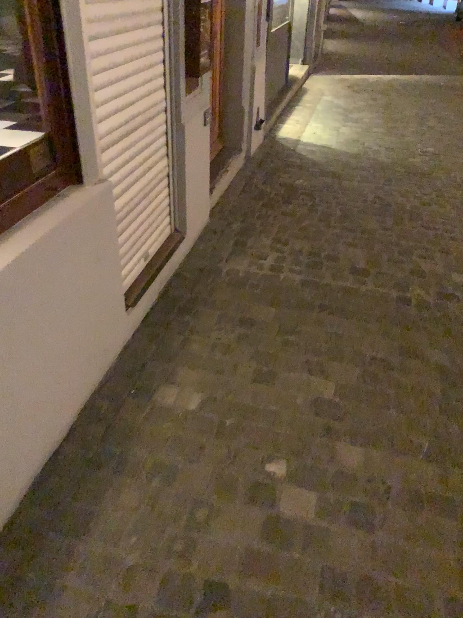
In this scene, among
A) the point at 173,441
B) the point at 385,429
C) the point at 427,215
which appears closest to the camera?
the point at 173,441

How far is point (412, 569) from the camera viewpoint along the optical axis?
1.32 m

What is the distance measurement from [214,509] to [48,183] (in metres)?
1.05

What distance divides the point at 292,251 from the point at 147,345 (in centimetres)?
112

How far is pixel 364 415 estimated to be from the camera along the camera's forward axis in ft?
5.88

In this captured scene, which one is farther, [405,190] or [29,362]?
[405,190]

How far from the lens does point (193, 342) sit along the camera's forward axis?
2.08 metres

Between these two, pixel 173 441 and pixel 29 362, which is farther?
pixel 173 441

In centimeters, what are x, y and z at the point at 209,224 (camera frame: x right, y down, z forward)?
(-12, -46, 303)

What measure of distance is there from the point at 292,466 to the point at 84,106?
1256 millimetres

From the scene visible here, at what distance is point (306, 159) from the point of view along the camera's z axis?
4.26 meters

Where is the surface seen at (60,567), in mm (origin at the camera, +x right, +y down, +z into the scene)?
(-422, 657, 1265)

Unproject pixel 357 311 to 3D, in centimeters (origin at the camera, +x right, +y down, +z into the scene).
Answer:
(58, 4, 234)

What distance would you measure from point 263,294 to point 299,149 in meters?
2.48

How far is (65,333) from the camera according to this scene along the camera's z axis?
153 cm

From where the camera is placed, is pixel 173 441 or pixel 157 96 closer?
pixel 173 441

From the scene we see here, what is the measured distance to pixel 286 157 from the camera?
4.28m

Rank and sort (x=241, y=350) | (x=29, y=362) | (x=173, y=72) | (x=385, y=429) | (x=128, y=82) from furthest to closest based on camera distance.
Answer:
(x=173, y=72) > (x=241, y=350) > (x=128, y=82) > (x=385, y=429) > (x=29, y=362)

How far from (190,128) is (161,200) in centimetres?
44

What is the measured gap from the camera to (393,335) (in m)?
2.20

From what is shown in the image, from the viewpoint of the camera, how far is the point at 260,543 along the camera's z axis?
4.44ft

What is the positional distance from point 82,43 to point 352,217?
7.21 feet

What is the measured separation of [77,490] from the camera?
57.1 inches
